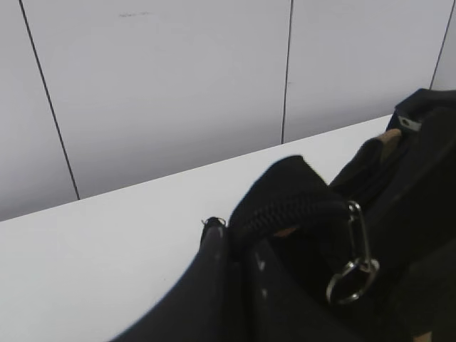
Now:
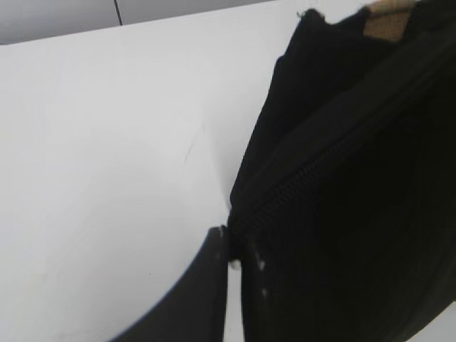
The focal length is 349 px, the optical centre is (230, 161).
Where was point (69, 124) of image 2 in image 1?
out of view
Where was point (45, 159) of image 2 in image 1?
out of view
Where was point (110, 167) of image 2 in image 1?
out of view
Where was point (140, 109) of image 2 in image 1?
[73, 291]
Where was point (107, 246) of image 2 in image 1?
out of view
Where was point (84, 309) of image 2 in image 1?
out of view
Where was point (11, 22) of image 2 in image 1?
out of view
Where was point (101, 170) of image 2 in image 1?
out of view
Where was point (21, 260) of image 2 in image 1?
out of view
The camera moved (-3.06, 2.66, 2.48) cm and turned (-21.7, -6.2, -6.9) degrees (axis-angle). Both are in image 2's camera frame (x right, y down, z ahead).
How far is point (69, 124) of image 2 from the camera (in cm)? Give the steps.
Match in image 1: out of view, so can't triangulate
Depth by eye ≈ 36.8 cm
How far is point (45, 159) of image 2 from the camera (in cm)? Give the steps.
Match in image 1: out of view, so can't triangulate
Depth by eye ≈ 34.0 cm
